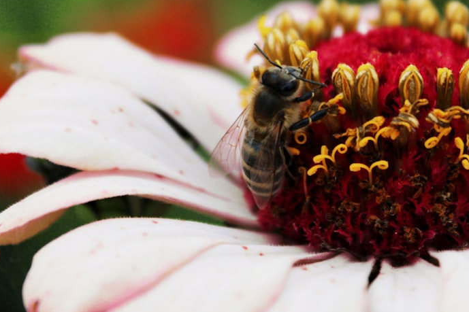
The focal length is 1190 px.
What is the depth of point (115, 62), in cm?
12.5
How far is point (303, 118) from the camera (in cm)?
10.9
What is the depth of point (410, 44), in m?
0.117
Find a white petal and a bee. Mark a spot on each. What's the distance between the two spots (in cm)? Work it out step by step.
White petal: at (90, 191), depth ≈ 9.8 cm
Bee: at (266, 131), depth ≈ 10.8 cm
Difference across the image ≈ 1.5 cm
Depth difference = 10.8 - 9.8 = 1.0 cm
Straight-line distance = sqrt(difference across the image^2 + depth difference^2) = sqrt(1.5^2 + 1.0^2) = 1.8 cm
